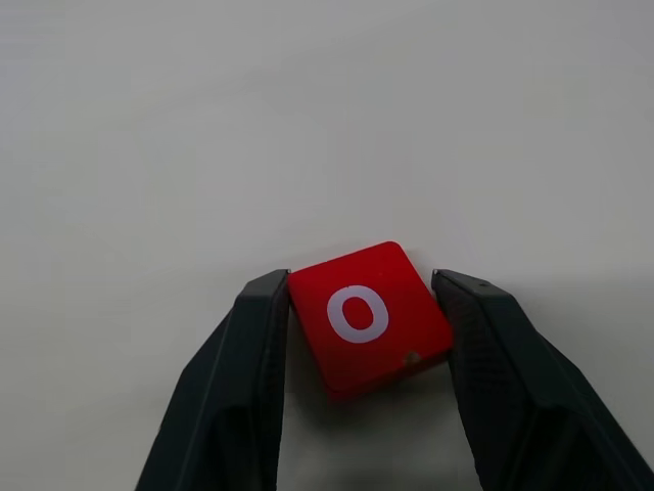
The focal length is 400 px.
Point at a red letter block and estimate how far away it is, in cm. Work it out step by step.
Position in the image: (369, 317)
Opposite edges: (307, 340), (429, 291)
Apparent span = √((429 − 307)² + (340 − 291)²) = 131 px
Physical span ≈ 3.1 cm
Distance = focal length × physical span ÷ apparent span = 400 × 3.1 ÷ 131 = 9.5 cm
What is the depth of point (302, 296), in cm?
9.7
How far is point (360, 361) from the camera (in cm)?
8.9
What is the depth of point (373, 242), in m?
0.120
